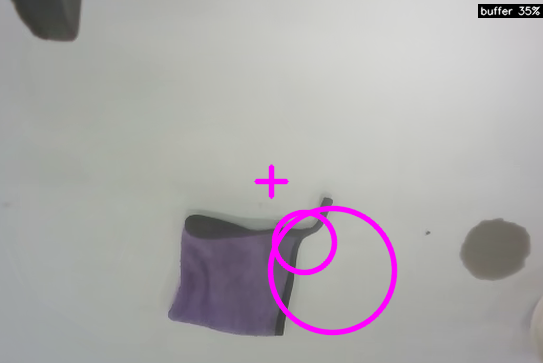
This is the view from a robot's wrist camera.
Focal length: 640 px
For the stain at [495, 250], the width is 6.0 cm.
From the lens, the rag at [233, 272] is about 57.7 cm away.
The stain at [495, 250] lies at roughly 57.3 cm from the camera.
